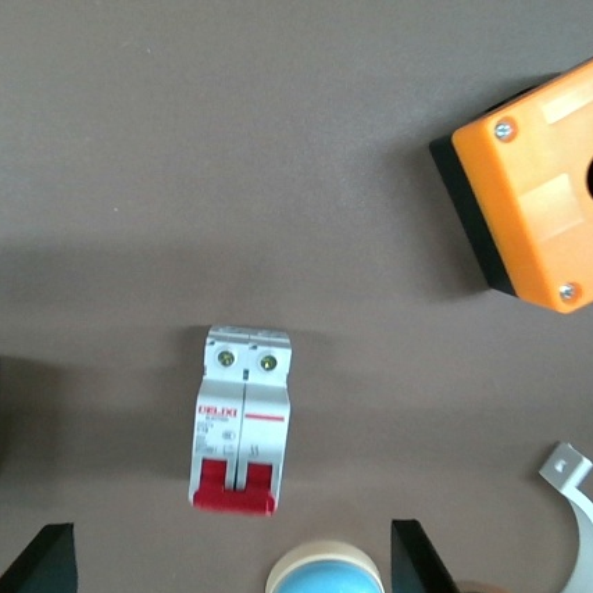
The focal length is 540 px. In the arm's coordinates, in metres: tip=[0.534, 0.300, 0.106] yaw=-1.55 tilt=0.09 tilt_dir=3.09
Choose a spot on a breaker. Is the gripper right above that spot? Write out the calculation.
Breaker: at (242, 417)
Spot straight below the gripper: (240, 467)
Error right in the image ≈ 0.001 m
Error up in the image ≈ 0.021 m
Image right, in the arm's axes = (cos(yaw), sin(yaw)) = (cos(-1.55), sin(-1.55)) = (0.021, -1.000)
Image up, in the arm's axes = (-sin(yaw), cos(yaw)) = (1.000, 0.021)
Move = error right × image right + error up × image up = 0.001 × (0.021, -1.000) + 0.021 × (1.000, 0.021) = (0.021, -0.001) m
Target = tip + move = (0.534, 0.300) + (0.021, -0.001) = (0.555, 0.299) m
Distance to move = √(0.021² + (-0.001)²) = 0.021 m
Lined up (within 0.02 m)? 0.021 ≥ 0.02, so no
